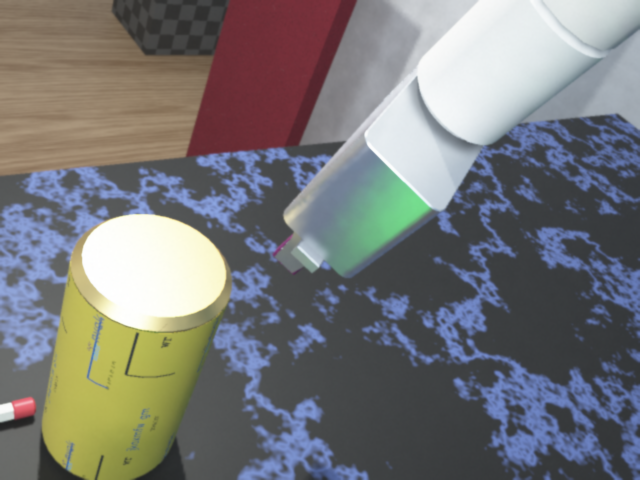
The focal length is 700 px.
Give me the range from the camera to the can @ (131, 344). Roughly is fine.
27 centimeters.
Please determine how far apart the surface at (22, 37) and the surface at (118, 296) are. Roughly is fine.
210 centimeters.
I'm trying to tell which is farther from the camera, the surface at (40, 374) or the surface at (131, 321).
The surface at (40, 374).
Range to the surface at (95, 355)? Roughly is fine.
28 centimeters.
farther from camera: the surface at (118, 296) or the surface at (22, 37)?
The surface at (22, 37).
Is the surface at (114, 418) less than 70 centimeters away from where the picture was taken? (Y/N)
Y.
